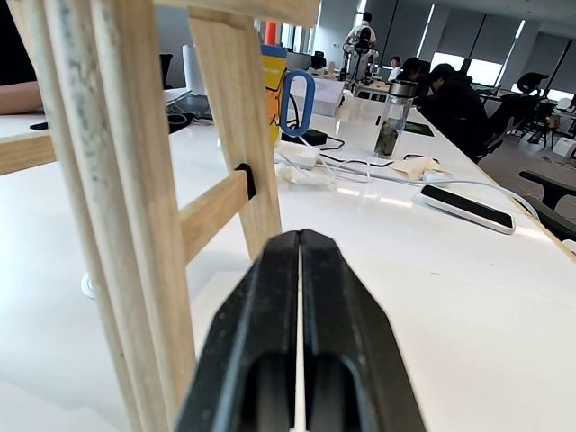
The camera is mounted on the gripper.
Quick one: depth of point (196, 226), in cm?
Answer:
I'd say 14.7 cm.
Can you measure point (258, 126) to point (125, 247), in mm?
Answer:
Roughly 119 mm in a straight line.
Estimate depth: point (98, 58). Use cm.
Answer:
Somewhere near 7.6 cm.
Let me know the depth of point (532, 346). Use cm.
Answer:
Approximately 24.9 cm.
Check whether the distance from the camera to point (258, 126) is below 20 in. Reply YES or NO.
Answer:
YES
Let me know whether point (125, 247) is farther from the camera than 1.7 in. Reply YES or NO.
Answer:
YES
